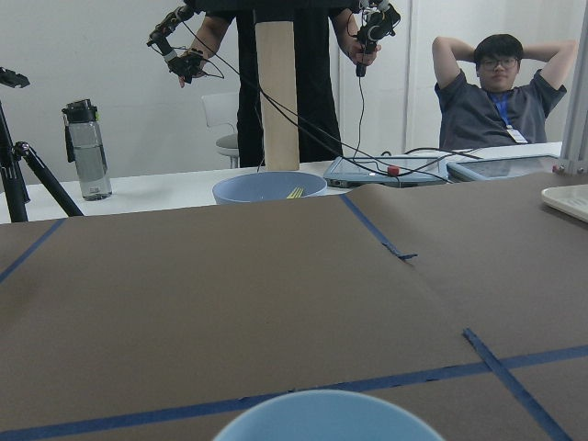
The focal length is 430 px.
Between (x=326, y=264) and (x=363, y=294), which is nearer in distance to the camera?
(x=363, y=294)

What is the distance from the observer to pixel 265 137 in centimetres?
120.4

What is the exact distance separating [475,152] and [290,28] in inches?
27.26

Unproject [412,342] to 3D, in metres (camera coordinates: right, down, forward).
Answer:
(0.085, 0.086, 0.307)

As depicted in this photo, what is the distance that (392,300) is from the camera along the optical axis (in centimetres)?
36.2

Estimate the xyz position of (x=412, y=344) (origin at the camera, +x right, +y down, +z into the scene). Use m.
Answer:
(0.085, 0.087, 0.306)

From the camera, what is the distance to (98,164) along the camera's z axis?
3.331 feet

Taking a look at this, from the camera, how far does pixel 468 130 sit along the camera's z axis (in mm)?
1803

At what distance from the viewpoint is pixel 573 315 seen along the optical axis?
32.8 cm

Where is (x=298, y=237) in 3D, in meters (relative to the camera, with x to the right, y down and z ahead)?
(0.004, 0.017, 0.500)

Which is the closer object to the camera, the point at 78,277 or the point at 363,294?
the point at 363,294

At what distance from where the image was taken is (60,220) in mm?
590

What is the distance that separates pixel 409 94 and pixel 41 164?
2201mm

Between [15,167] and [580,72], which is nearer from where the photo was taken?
[580,72]

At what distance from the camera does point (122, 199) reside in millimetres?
1026

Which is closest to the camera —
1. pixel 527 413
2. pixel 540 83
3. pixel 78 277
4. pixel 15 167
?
pixel 527 413

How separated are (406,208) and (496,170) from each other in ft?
1.816

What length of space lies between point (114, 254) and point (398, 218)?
34.2cm

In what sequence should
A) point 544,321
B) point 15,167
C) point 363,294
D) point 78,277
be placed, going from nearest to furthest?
1. point 544,321
2. point 363,294
3. point 78,277
4. point 15,167

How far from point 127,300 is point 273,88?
2.897ft

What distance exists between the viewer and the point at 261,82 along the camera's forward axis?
3.745 ft

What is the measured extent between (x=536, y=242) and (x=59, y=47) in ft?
7.733

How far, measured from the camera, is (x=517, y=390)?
25.9 centimetres
